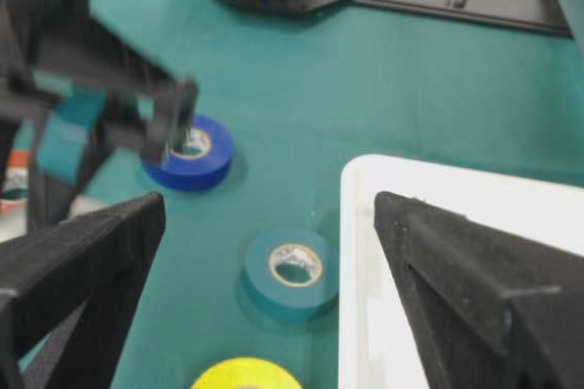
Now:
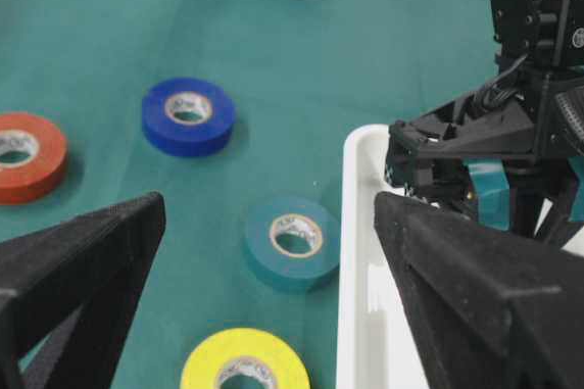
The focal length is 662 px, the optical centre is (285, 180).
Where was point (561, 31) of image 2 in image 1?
moved
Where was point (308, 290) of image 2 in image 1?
[309, 319]
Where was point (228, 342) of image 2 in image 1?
[229, 372]
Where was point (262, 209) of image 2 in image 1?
[262, 240]
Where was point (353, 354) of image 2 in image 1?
[354, 381]
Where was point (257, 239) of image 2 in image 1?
[258, 270]
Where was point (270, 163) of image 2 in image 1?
[268, 195]
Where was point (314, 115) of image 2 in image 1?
[312, 148]
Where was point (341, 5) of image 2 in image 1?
[336, 41]
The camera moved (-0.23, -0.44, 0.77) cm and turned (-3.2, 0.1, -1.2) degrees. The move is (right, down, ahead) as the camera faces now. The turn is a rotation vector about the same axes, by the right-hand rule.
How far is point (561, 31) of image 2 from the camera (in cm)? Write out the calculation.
Match in image 1: it moved, so can't triangulate
Depth by eye: about 32.4 cm
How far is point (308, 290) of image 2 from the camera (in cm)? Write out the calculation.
Match in image 1: (309, 319)
Lens distortion: small
With the camera's turn undone = (309, 319) rotated by (3.2, -0.1, 1.2) degrees = (305, 281)
Shift in y = 281 - 290 = -9 px, too small to triangulate
Depth by eye: about 43.5 cm
